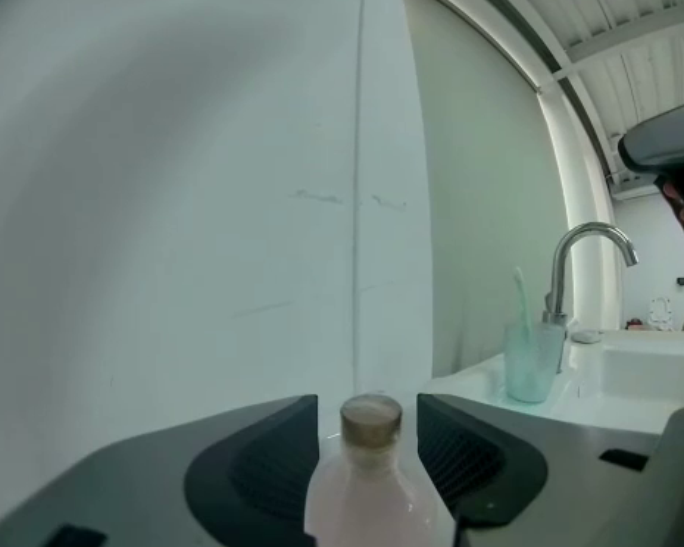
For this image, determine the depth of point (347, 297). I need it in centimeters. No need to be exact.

It's 20 centimeters away.

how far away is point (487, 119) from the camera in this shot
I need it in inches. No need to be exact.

Point (487, 119) sits about 25 inches away.

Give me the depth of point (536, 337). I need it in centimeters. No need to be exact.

Approximately 22 centimeters.

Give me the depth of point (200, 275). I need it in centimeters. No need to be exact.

That's 16 centimeters.

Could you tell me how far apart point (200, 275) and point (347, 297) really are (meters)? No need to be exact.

~0.12 meters

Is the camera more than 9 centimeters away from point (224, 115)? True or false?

True

